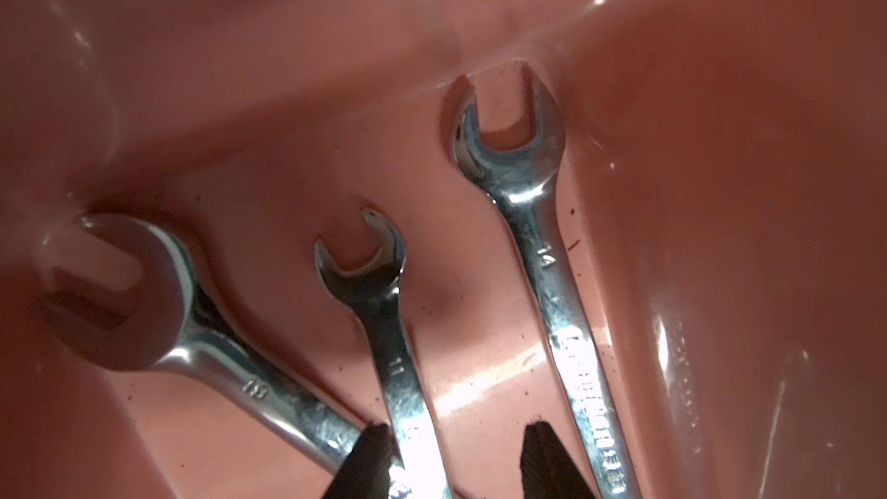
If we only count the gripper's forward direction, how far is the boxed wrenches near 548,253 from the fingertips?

It's 3.3 cm.

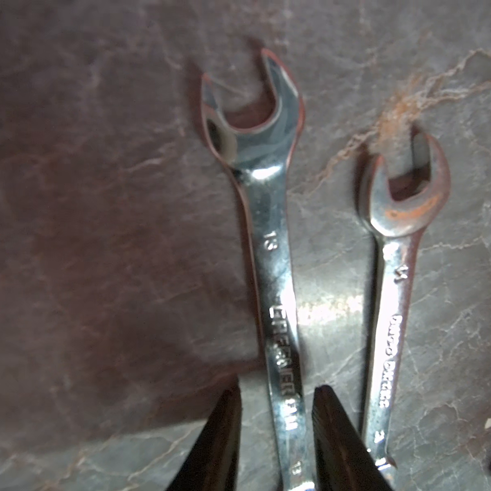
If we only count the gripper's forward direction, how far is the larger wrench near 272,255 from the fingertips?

It's 1.0 cm.

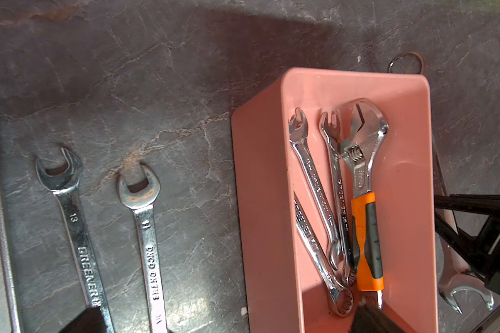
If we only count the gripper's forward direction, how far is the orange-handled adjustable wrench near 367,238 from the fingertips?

It's 14.6 cm.

